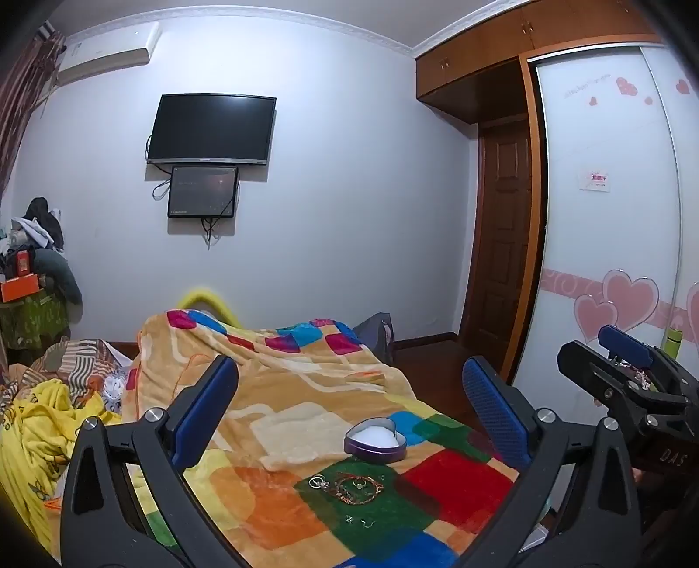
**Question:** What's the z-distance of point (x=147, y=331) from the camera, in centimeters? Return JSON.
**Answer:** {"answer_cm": 67.3}

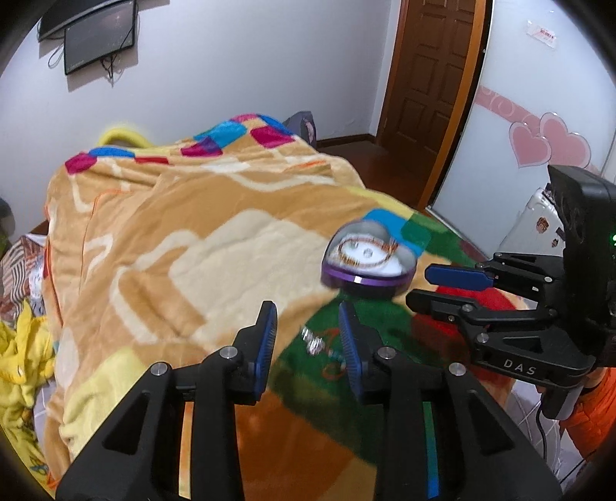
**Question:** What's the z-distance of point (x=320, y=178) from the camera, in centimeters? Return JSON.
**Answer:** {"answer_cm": 47.4}

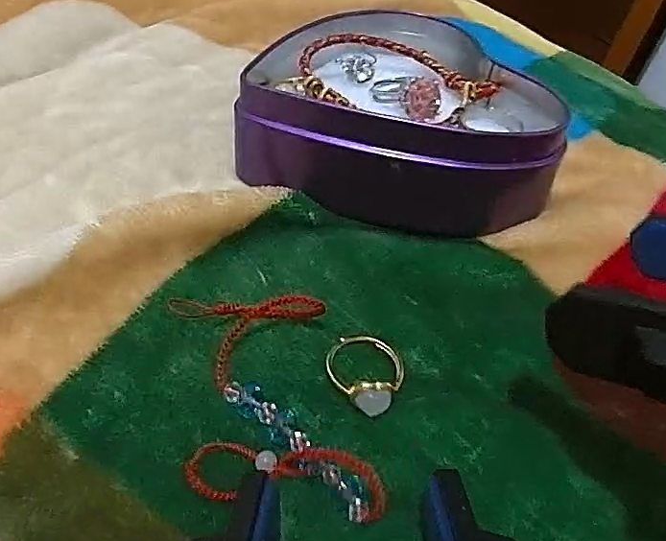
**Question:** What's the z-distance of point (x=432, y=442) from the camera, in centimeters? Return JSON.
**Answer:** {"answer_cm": 12.8}

